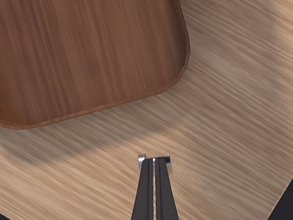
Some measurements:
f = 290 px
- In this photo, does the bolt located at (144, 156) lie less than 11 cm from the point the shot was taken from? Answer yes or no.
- no
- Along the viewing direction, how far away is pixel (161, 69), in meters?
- Depth: 0.204 m.
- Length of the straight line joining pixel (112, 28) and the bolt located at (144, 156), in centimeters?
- Around 9.2 cm.
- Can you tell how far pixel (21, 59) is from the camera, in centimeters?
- I'd say 21.4 cm.
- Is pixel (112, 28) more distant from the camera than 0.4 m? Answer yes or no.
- no
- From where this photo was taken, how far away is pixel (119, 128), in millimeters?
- The depth is 211 mm.
